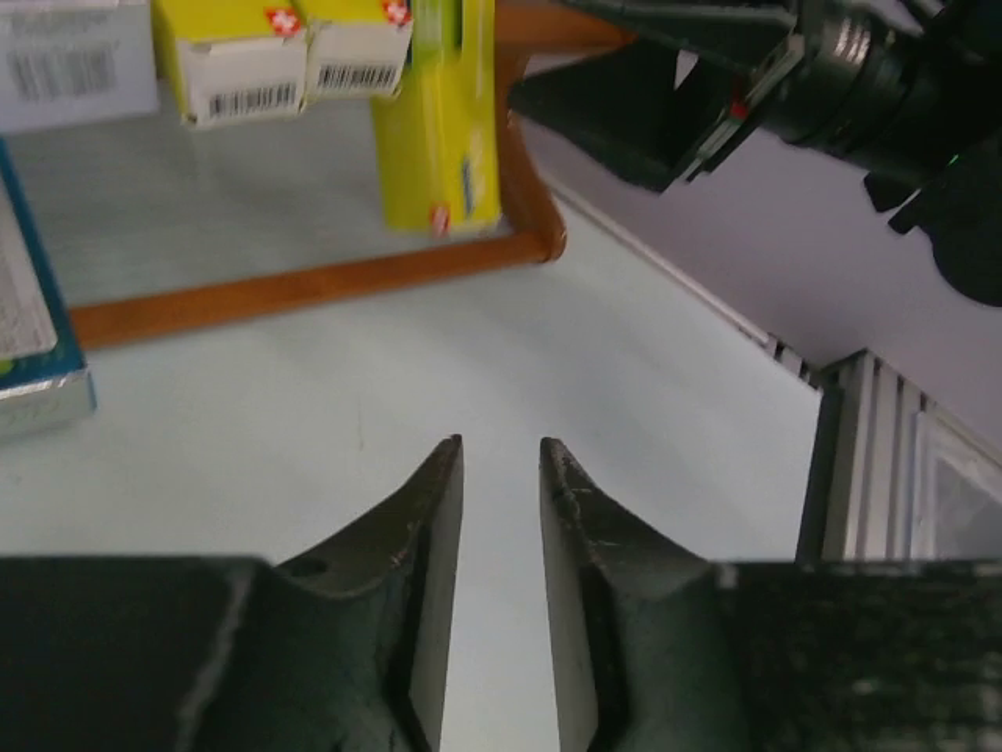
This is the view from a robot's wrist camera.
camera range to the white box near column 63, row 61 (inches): 6
